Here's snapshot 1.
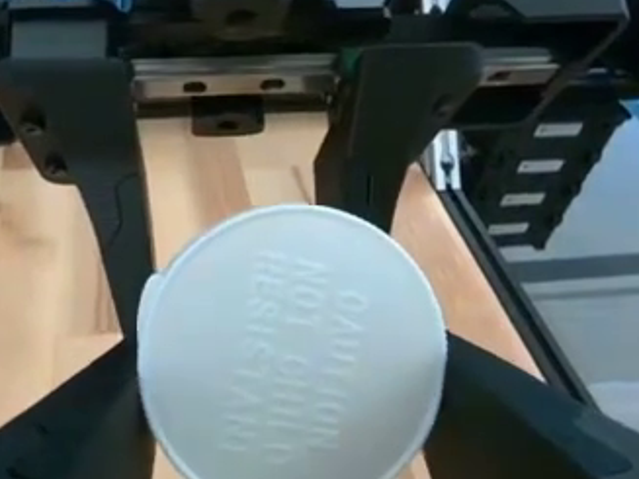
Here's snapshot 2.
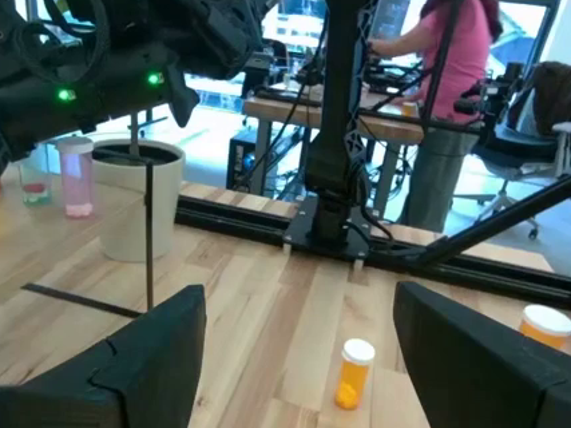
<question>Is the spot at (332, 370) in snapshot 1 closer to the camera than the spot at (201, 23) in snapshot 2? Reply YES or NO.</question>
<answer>YES</answer>
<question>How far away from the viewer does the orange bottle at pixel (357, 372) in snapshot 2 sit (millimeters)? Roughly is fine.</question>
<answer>approximately 373 millimeters</answer>
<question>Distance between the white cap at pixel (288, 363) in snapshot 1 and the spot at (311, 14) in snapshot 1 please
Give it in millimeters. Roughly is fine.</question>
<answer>approximately 99 millimeters</answer>
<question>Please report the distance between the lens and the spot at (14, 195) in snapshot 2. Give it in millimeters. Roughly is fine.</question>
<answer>approximately 360 millimeters</answer>
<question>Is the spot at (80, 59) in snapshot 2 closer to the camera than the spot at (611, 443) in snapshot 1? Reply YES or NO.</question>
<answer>NO</answer>
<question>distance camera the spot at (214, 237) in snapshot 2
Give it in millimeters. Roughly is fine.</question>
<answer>approximately 669 millimeters</answer>
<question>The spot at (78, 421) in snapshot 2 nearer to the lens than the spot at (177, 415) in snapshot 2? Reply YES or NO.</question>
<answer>YES</answer>
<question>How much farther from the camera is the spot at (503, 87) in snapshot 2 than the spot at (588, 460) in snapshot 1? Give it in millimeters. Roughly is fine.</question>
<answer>1670 millimeters</answer>
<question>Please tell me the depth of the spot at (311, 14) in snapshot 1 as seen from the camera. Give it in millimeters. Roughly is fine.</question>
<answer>approximately 158 millimeters</answer>
